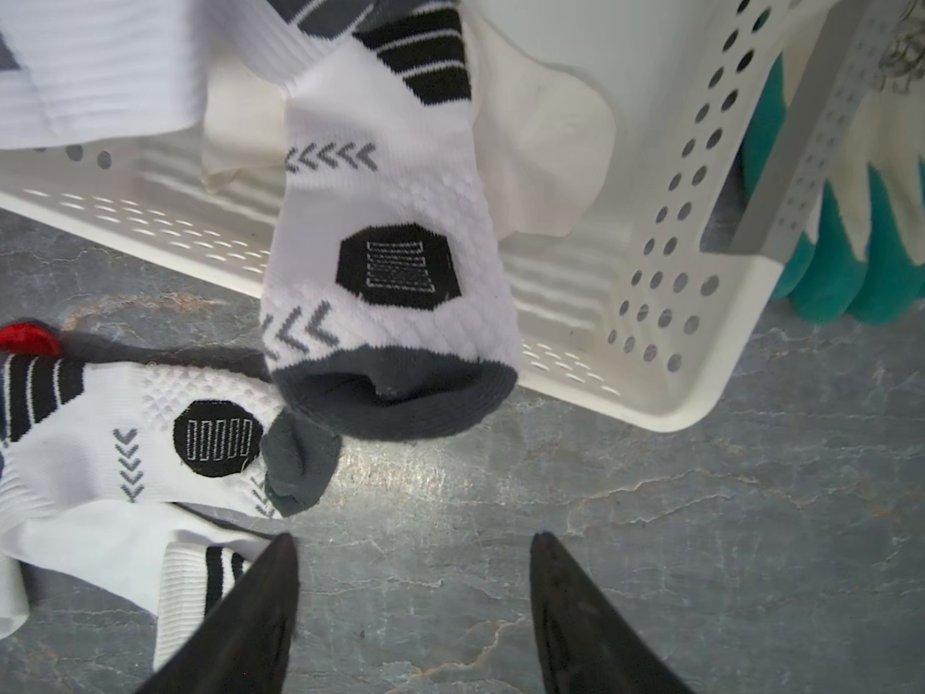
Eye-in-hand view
### Find: distance between gripper tips and the white sock @ x=63, y=70. Answer in a sentence.
Distance is 18.4 cm.

### What's the left-right separation from the fingertips to the white basket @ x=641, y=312? Tell me briefly.
10.4 cm right, roughly.

### to get to the patterned sock @ x=391, y=157, which way does the gripper go and how far on each axis
Reply in plain English.
0.9 cm left, 7.8 cm up and 10.6 cm forward in the hand's frame.

### Distance the end effector must still advance to draw level with the white basket? Tell me briefly.
10.2 cm more.

